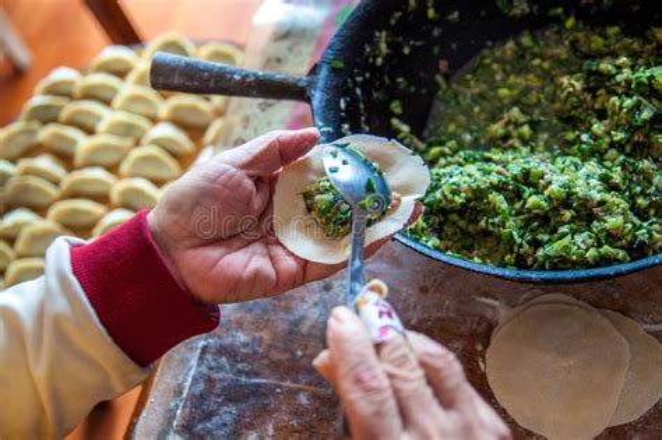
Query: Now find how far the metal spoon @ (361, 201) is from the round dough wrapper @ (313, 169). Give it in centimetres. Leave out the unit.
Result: 5.3
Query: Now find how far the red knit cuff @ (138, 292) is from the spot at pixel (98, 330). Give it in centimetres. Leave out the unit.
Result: 3.2
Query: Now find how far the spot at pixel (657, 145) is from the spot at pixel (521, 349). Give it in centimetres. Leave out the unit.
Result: 15.6
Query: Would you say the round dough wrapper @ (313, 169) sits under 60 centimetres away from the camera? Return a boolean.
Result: False
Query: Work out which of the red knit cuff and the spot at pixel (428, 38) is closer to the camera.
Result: red knit cuff
